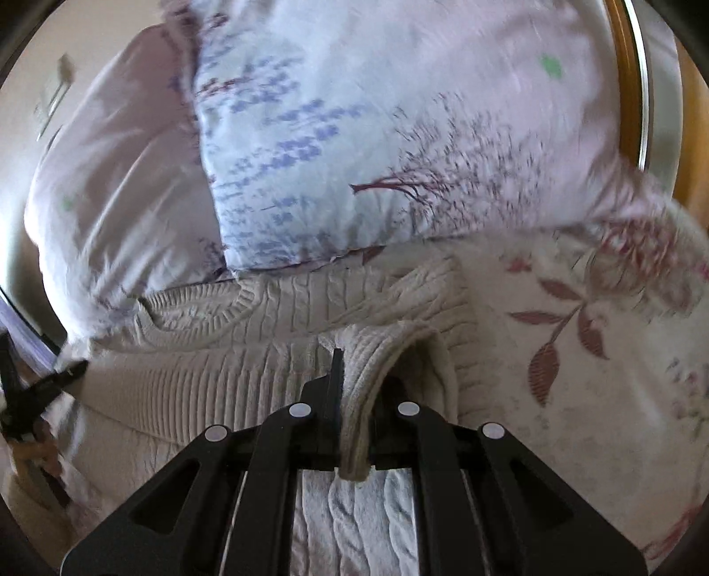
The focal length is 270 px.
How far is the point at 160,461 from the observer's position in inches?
5.20

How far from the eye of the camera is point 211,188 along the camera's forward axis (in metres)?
0.219

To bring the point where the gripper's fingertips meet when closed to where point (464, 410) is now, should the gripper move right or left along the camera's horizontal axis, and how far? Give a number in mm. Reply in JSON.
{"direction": "right", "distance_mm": 57}

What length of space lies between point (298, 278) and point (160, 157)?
0.198 meters

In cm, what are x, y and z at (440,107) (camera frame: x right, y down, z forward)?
(5.4, -11.3, 13.6)

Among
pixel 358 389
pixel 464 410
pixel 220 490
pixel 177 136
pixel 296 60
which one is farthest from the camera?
pixel 177 136

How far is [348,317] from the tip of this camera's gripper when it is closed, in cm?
5.4

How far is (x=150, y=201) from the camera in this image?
219 mm

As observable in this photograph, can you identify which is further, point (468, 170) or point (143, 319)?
point (143, 319)

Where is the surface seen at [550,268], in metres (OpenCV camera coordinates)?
(0.142, -0.015, 0.160)

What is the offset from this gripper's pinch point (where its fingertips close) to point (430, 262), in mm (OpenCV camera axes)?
(47, -53, 36)

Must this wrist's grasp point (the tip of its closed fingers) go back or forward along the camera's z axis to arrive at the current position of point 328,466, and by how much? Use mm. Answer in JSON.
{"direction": "back", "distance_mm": 64}

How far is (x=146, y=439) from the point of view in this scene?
0.475 feet

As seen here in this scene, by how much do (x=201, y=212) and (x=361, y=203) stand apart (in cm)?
17.7

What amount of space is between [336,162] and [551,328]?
175mm

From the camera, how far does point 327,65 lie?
0.460 ft

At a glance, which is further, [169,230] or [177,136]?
[169,230]

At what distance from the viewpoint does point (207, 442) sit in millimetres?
61

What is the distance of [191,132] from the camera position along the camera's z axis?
0.208 m

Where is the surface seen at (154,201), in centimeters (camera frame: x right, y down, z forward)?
(-21.0, -9.2, 22.0)

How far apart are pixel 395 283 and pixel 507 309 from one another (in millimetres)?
77

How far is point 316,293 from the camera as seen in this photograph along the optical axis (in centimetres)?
20.5

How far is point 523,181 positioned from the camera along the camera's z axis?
0.478 ft

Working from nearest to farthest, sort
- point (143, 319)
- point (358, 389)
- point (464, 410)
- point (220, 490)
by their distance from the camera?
1. point (220, 490)
2. point (358, 389)
3. point (464, 410)
4. point (143, 319)

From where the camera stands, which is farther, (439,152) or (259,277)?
(259,277)

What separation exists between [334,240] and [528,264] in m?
0.149

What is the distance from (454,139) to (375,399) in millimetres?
153
